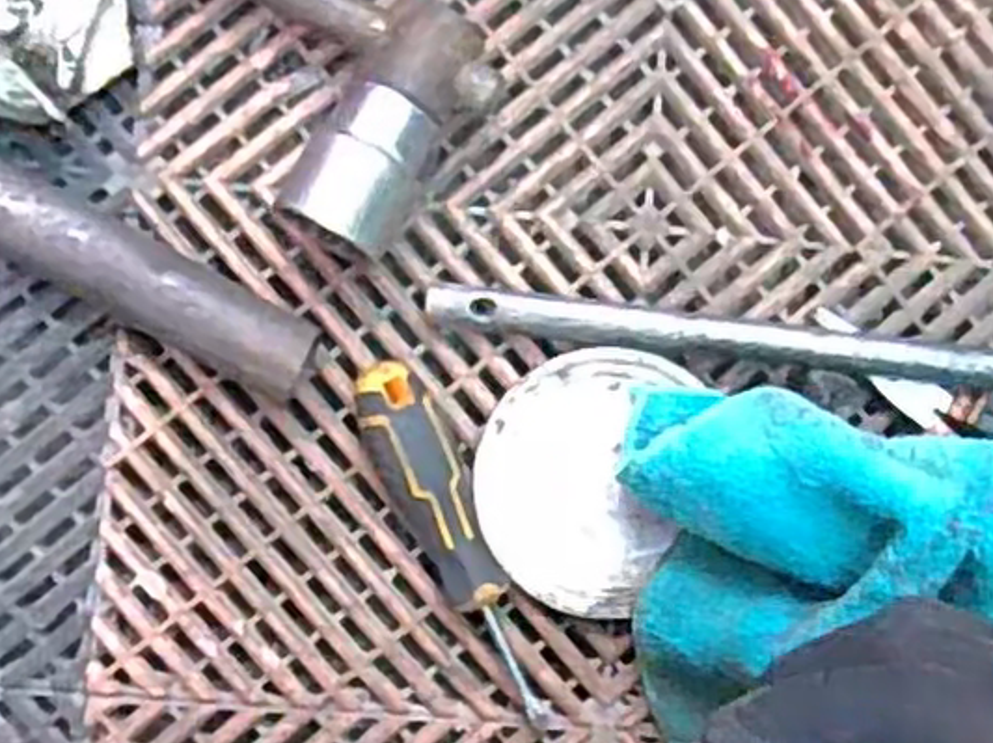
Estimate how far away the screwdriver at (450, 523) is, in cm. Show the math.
Opposite edges: (369, 366), (549, 725)
True size parallel to the image plane ≈ 15.4 cm
Apparent size = √((549 - 369)² + (725 - 366)²) = 402 px
Focal length ≈ 1210 px
Distance from the camera = focal length × true size / apparent size = 1210 × 15.4 / 402 = 46.4 cm
